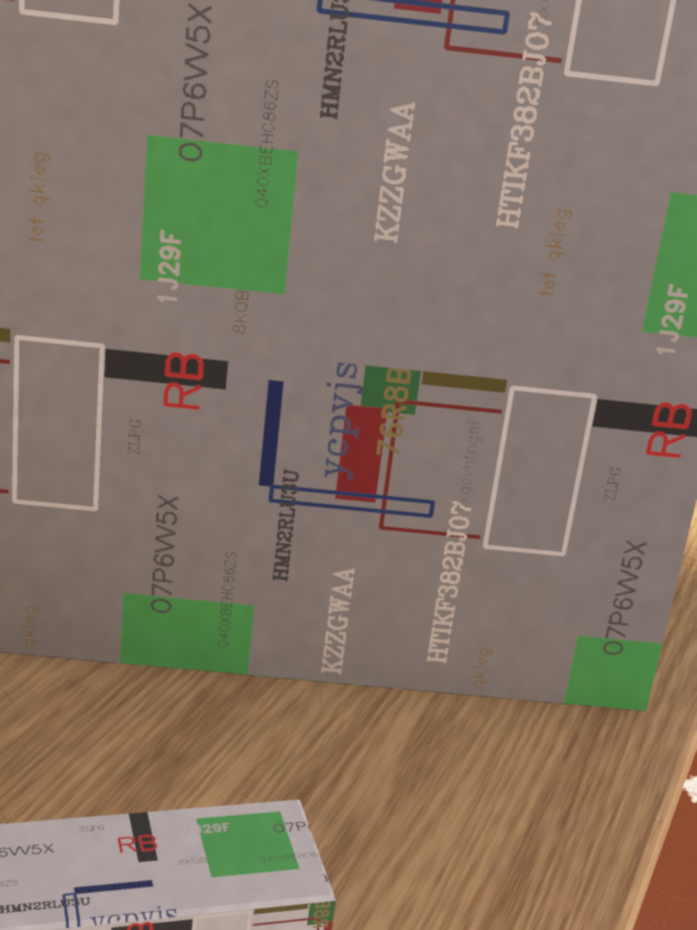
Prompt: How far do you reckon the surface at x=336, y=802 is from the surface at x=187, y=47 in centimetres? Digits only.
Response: 20.3

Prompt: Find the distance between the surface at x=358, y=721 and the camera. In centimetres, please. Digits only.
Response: 43.7

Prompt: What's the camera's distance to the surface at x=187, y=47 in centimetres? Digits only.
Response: 37.0

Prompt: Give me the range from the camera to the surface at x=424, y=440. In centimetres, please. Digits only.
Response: 41.8

